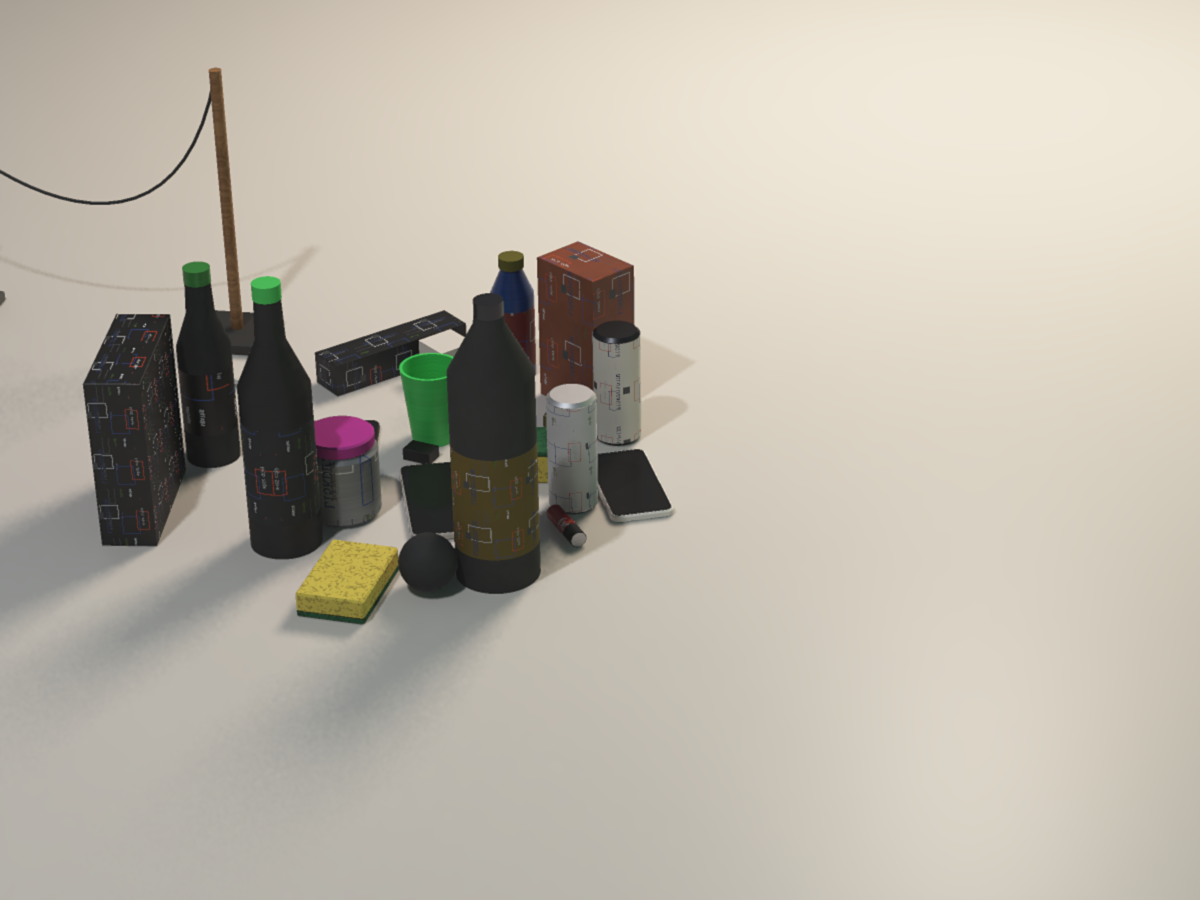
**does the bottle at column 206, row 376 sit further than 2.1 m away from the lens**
Yes.

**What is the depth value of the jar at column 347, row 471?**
2.9 m.

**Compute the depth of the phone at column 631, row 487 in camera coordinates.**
2.9 m.

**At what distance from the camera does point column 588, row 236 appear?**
3.5 m.

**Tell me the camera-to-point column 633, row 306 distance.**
3.1 m.

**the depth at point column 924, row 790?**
2.5 m.

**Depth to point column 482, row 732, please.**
2.6 m.

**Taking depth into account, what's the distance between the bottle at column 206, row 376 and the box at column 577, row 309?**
0.4 m.

